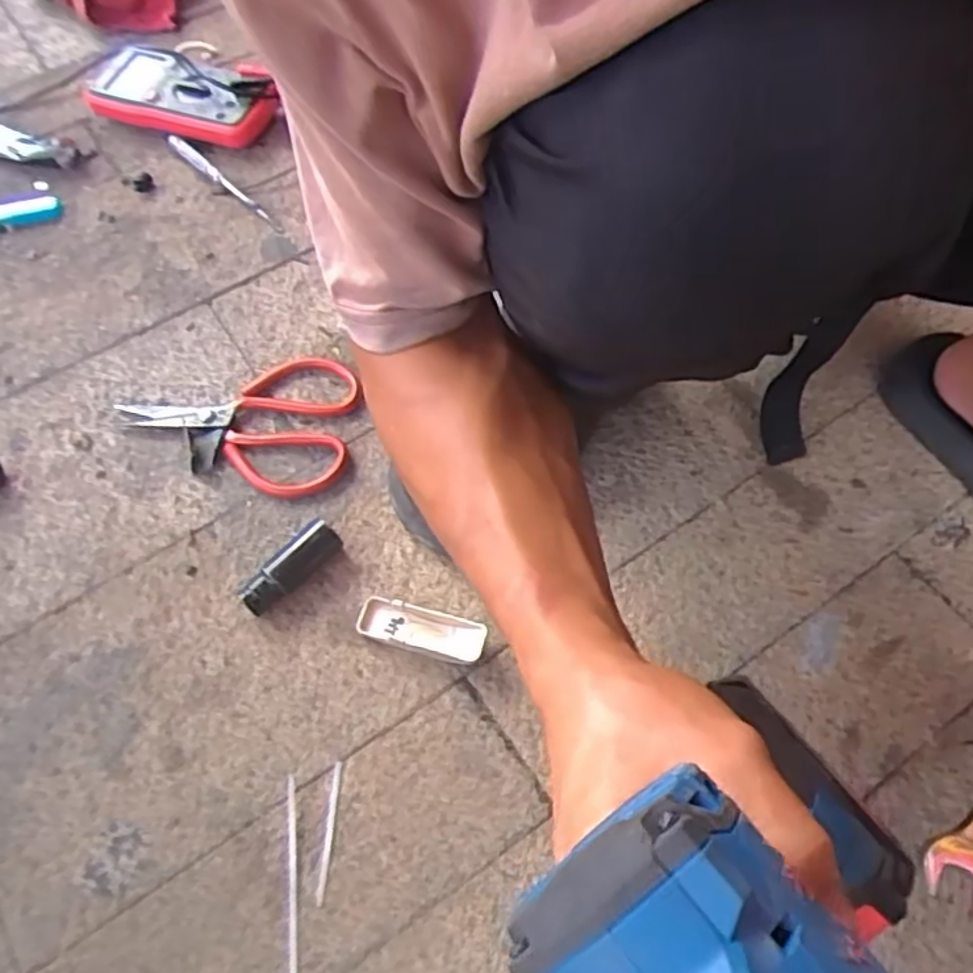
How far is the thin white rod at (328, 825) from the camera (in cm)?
45.7
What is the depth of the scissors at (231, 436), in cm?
60.7
